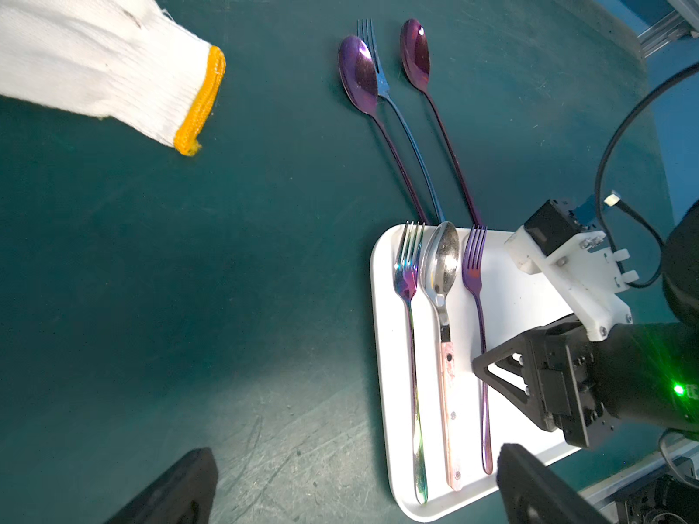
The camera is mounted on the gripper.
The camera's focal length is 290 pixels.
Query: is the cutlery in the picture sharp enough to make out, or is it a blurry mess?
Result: the cutlery is sharp enough to make out clearly.
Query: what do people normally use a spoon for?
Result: it's normally used for scooping up and eating food, or for stirring.
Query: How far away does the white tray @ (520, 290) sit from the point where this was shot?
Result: 30.7 cm
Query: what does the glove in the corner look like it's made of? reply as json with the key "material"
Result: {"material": "knitted fabric"}
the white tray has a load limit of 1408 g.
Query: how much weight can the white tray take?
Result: 1408 g
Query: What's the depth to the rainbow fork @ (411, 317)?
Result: 24.3 cm
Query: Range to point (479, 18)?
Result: 35.6 cm
